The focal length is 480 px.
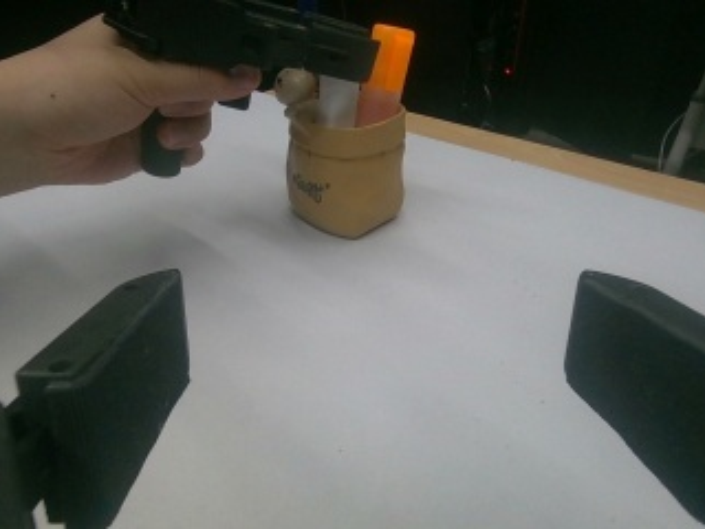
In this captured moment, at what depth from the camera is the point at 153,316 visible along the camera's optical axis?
0.077m

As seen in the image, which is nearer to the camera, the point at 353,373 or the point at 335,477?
the point at 335,477

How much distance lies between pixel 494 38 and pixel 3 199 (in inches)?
75.04

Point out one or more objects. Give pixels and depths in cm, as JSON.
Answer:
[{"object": "pouch", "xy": [349, 175], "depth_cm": 29.7}]

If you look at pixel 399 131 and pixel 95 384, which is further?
pixel 399 131

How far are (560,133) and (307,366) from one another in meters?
1.897

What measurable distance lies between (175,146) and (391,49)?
0.440 ft

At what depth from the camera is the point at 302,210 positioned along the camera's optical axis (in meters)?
0.331

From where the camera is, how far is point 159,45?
0.220m

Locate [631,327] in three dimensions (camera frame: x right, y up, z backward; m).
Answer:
(0.047, -0.011, -0.084)

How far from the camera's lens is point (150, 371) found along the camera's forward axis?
0.076m

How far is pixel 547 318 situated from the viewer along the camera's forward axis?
10.28 inches

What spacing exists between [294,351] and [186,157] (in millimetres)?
146

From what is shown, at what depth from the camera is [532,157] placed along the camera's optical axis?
1.550 feet

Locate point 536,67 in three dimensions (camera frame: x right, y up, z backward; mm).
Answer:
(699, 753, -1861)

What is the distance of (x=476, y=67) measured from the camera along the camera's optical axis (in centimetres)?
182.6

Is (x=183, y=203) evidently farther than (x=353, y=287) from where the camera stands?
Yes

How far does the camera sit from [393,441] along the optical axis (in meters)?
0.199
